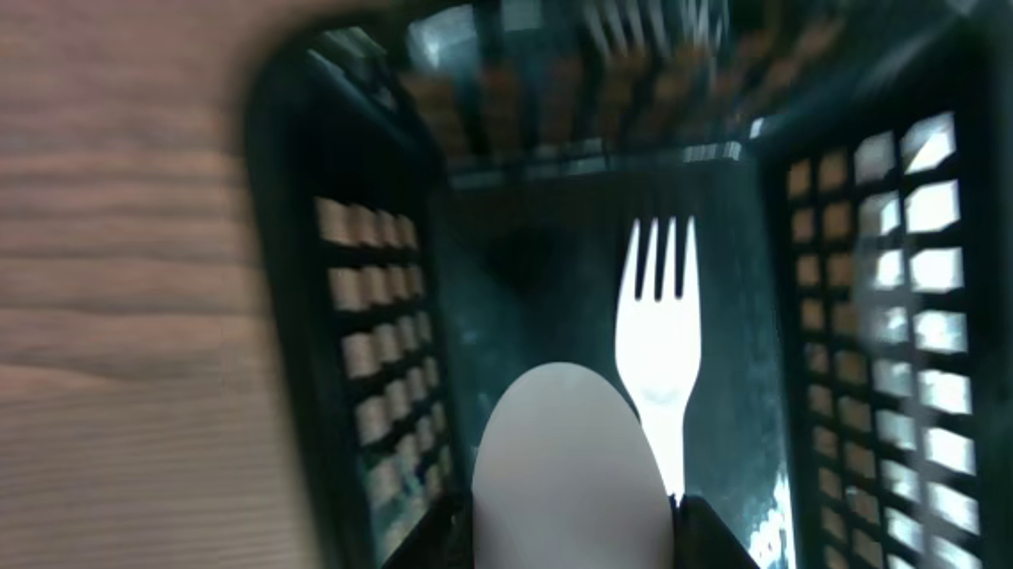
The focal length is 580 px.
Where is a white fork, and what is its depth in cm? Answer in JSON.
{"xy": [658, 323], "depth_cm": 17.8}
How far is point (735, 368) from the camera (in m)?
0.180
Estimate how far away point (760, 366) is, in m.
0.180
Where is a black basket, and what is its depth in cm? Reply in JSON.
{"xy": [580, 157], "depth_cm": 17.2}
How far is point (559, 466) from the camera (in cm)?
9.1
